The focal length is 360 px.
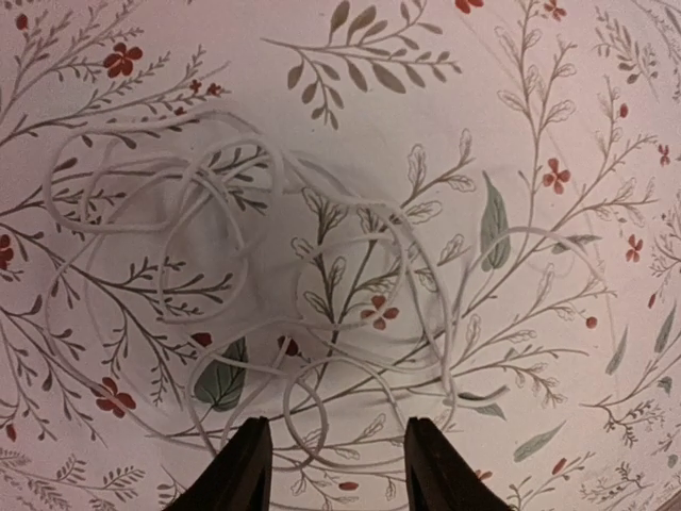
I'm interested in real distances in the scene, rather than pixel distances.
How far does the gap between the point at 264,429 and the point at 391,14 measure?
0.458 feet

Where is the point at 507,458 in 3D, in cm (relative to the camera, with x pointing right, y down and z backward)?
(8.0, 9.8, -14.0)

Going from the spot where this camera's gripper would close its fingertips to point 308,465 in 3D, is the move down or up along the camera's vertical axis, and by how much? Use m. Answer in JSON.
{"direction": "down", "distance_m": 0.035}

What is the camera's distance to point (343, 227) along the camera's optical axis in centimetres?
11.7

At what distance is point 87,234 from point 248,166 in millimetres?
64

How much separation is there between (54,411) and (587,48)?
28.3cm

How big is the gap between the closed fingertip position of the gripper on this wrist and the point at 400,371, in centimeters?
4.0

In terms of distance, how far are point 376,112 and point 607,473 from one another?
248 mm

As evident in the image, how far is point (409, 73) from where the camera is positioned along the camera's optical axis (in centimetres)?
11.2

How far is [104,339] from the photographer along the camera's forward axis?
11.3 centimetres

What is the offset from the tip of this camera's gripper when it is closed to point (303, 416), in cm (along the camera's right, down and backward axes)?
(-1.3, 1.0, -3.1)

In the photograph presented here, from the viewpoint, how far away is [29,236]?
0.104 meters

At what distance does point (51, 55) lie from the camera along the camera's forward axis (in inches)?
3.75

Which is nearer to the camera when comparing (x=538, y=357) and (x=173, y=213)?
(x=173, y=213)

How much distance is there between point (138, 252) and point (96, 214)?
0.022m

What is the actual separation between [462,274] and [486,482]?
0.109m

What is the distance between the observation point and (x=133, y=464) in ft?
0.398

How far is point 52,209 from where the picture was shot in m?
0.104

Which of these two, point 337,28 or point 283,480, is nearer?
point 337,28

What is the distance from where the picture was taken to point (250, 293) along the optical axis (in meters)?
0.116

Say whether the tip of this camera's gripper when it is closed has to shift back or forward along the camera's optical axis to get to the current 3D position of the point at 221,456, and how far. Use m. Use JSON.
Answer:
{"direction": "back", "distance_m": 0.023}

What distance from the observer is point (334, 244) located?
4.61 inches

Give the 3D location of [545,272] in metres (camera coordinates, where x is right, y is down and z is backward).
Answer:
(0.082, 0.009, -0.127)

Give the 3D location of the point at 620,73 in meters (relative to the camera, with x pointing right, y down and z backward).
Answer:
(0.133, -0.083, -0.120)
